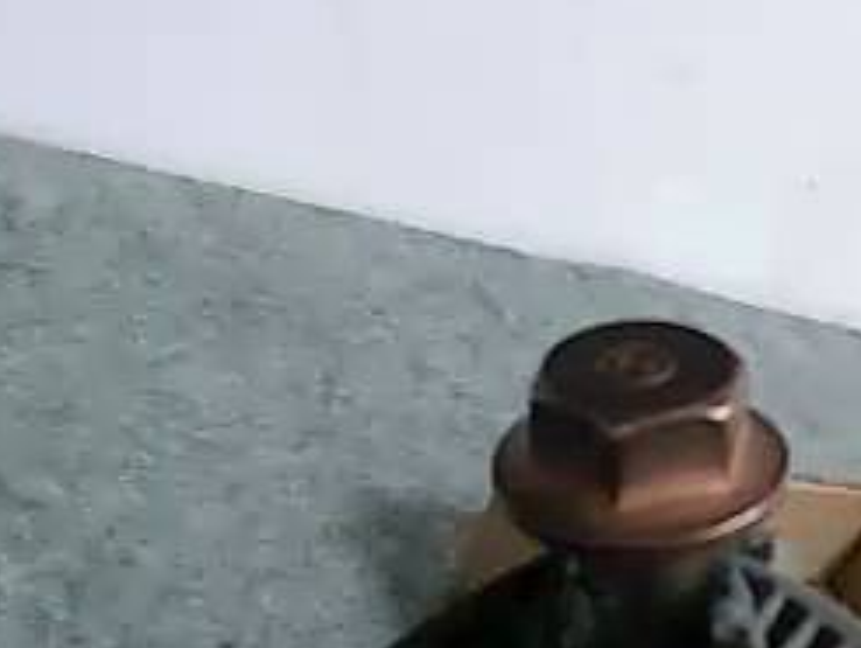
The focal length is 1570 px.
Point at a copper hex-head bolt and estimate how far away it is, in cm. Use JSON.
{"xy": [638, 450], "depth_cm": 10.5}
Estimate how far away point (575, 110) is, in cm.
56.2
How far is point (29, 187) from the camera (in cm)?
46.2
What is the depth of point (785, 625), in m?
0.110
